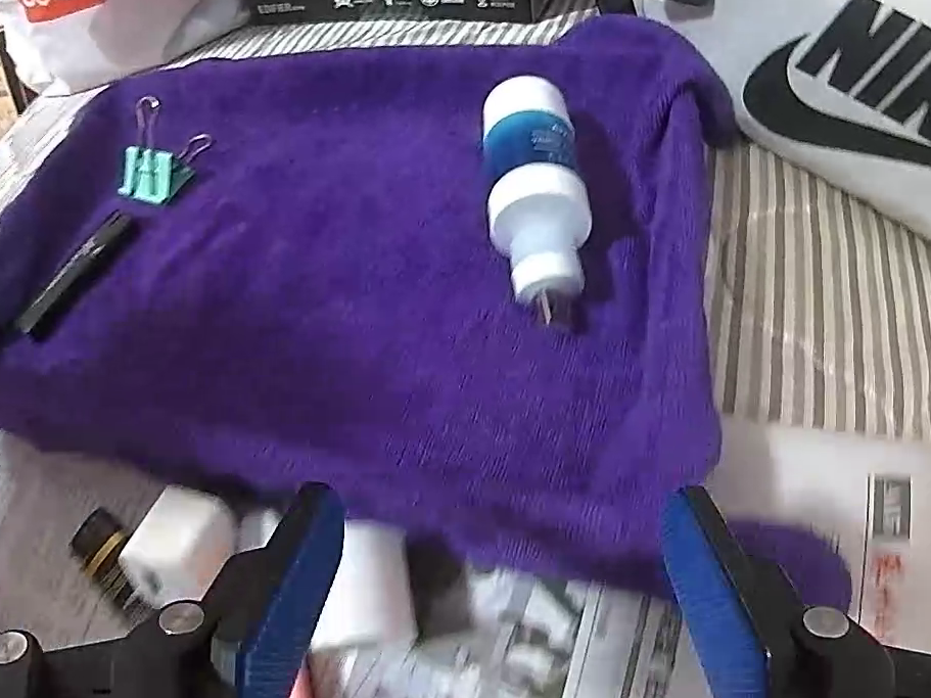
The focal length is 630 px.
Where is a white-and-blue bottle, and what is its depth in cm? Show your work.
Pixel: (536, 182)
Endpoints: (487, 204), (588, 194)
Span in the image = sqrt((588 - 487)**2 + (204 - 194)**2) = 101 px
Actual span ~ 3.5 cm
Distance from the camera = focal length * actual span / span in the image = 630 * 3.5 / 101 = 21.8 cm
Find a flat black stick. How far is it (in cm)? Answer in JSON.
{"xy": [79, 274], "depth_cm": 24.8}
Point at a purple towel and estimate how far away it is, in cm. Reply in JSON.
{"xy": [370, 294], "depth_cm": 23.1}
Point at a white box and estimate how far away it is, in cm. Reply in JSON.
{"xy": [176, 545], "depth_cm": 15.4}
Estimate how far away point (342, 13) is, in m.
0.375
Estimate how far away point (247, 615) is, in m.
0.073
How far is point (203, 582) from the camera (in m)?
0.155
